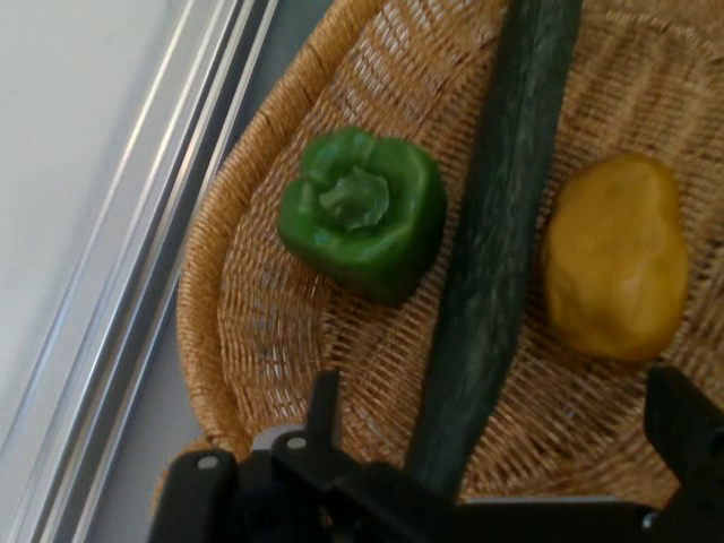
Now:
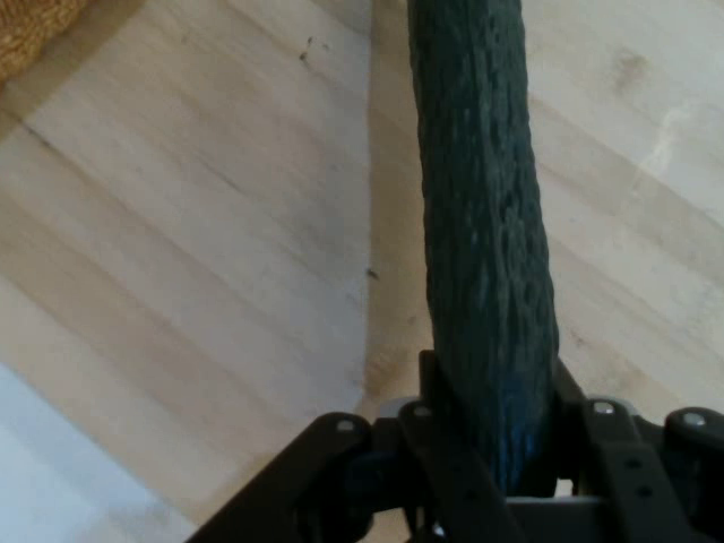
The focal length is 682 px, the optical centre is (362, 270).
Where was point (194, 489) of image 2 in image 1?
out of view
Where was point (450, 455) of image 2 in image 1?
on the gripper
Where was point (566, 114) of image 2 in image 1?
out of view
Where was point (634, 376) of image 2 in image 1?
out of view
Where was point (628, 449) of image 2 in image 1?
on the gripper
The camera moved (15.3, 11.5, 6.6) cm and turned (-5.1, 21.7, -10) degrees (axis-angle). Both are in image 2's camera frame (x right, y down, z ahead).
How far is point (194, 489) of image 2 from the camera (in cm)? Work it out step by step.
In image 1: out of view, so can't triangulate
Depth by eye: about 23.4 cm
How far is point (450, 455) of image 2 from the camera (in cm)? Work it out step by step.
In image 1: it moves with the camera, so can't triangulate
Depth by eye: about 11.7 cm
